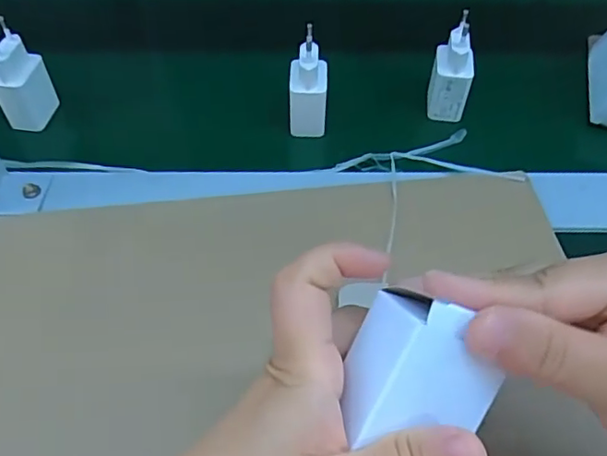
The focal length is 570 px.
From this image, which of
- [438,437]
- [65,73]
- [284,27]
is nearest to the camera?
[438,437]

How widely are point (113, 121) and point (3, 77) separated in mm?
447

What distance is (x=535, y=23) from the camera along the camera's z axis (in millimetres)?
755

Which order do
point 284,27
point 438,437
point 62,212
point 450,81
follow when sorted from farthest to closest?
point 284,27, point 450,81, point 62,212, point 438,437

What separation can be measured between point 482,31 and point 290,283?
28.09 inches

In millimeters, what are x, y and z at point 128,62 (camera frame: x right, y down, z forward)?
(-260, -246, 842)

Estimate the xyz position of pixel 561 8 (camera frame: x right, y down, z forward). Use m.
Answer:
(0.334, -0.284, 0.733)

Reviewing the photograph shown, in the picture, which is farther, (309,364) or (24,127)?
(24,127)

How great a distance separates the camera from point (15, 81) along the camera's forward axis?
41.3 cm

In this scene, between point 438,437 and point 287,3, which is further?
point 287,3

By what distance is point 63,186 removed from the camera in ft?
1.292

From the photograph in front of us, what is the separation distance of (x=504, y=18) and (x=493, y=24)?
0.016 meters

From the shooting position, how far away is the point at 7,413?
0.385 metres

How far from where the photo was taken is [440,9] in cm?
80.1

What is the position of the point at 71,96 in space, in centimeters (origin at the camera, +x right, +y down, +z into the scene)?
(-33.1, -18.8, 80.8)

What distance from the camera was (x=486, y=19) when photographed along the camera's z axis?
0.781 metres

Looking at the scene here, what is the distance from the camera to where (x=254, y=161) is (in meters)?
0.919

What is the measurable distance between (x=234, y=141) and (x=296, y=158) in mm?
104

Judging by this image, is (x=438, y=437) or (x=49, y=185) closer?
(x=438, y=437)

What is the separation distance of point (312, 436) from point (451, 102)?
0.334 meters

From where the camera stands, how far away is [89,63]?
32.13 inches

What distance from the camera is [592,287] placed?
0.597ft

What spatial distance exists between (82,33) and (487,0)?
0.565 m
